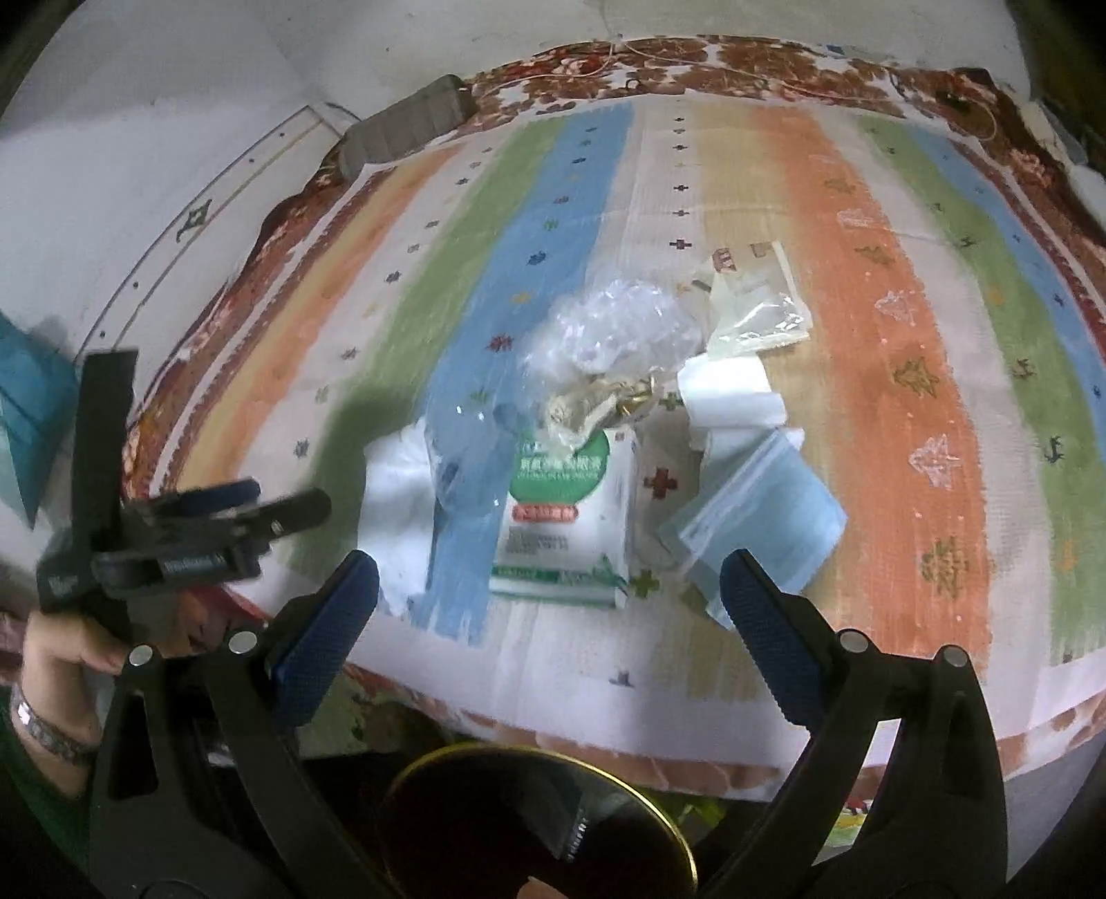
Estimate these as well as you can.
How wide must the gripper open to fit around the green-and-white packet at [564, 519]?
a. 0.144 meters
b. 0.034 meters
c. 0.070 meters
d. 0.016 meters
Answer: c
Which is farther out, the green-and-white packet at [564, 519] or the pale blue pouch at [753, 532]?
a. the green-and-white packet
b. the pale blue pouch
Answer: a
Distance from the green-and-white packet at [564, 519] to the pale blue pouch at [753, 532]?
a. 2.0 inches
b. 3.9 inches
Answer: b
